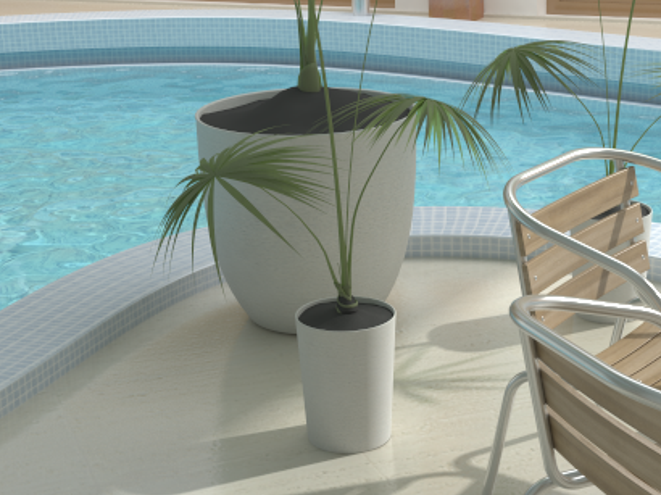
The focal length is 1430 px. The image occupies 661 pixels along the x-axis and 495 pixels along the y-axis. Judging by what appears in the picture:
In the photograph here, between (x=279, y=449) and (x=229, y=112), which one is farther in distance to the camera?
(x=229, y=112)

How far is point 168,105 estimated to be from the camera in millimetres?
8652

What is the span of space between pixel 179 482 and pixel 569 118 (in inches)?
199

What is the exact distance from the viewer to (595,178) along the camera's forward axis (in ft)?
22.2

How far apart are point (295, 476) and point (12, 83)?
661 cm

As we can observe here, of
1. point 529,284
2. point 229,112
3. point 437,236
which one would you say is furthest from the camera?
point 437,236

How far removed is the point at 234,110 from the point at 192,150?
3161mm

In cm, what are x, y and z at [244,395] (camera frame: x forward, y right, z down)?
(387, -23, 40)

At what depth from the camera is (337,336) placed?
340 cm

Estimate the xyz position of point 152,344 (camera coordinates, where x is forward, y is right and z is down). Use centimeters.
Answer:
(425, -52, 28)

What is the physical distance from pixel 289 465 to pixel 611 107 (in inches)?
206

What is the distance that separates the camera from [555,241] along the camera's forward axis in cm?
291

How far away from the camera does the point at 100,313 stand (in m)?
4.28

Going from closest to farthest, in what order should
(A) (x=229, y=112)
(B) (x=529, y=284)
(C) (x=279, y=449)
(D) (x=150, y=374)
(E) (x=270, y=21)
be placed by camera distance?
(B) (x=529, y=284) < (C) (x=279, y=449) < (D) (x=150, y=374) < (A) (x=229, y=112) < (E) (x=270, y=21)

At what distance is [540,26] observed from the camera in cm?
943

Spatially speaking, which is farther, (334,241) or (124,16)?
(124,16)

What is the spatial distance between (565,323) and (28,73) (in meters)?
6.34

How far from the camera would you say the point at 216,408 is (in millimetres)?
3797

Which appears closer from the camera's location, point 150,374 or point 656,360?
point 656,360

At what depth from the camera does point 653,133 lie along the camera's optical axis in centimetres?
759

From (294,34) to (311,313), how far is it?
6288mm

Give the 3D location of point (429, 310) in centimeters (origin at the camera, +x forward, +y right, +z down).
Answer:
(444, 31, 19)

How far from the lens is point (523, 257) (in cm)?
303
